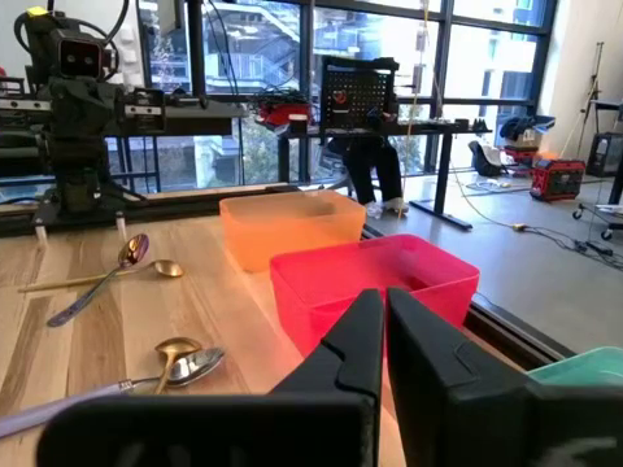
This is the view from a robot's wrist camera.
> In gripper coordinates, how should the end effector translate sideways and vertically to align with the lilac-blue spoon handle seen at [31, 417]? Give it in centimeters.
Left: 23.6cm, down: 17.3cm.
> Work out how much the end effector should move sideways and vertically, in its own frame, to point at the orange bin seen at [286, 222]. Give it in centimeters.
Left: 8.5cm, down: 12.0cm.
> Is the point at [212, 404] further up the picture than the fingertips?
No.
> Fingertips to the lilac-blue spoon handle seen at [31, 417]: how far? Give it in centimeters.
Approximately 32.4cm.
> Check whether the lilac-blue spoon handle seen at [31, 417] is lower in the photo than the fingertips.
Yes.
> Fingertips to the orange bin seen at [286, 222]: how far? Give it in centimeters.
Approximately 44.0cm.
